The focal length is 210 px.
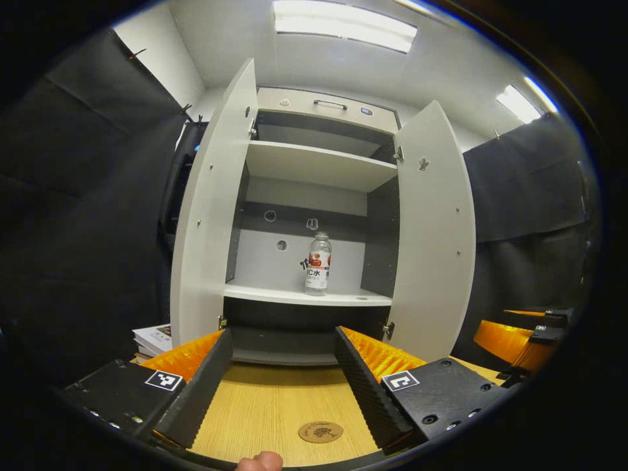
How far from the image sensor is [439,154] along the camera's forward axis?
1.291 feet

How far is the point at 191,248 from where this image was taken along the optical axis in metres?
0.229

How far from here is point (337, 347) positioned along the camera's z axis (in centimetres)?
13.3

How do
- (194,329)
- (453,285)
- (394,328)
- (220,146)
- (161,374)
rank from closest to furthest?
1. (161,374)
2. (194,329)
3. (220,146)
4. (453,285)
5. (394,328)

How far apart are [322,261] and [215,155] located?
1.274ft

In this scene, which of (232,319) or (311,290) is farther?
(232,319)

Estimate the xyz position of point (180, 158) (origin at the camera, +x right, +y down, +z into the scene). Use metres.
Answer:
(-0.726, -0.500, 0.923)

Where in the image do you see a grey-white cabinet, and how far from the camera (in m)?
[318,165], 0.610 m

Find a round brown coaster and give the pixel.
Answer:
(320, 432)

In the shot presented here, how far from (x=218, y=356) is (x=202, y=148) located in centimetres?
26.7

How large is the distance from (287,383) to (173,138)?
1388mm

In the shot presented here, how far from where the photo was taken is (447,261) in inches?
14.19

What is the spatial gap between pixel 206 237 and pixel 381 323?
0.537 m

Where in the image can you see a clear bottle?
(317, 265)

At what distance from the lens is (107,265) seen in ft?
1.618

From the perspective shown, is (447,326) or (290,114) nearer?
(447,326)

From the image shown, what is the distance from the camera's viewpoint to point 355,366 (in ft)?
0.316

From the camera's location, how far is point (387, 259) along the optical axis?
0.608m

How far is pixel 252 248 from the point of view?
70.4 centimetres

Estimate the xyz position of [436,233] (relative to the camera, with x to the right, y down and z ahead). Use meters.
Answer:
(0.273, -0.007, 0.406)
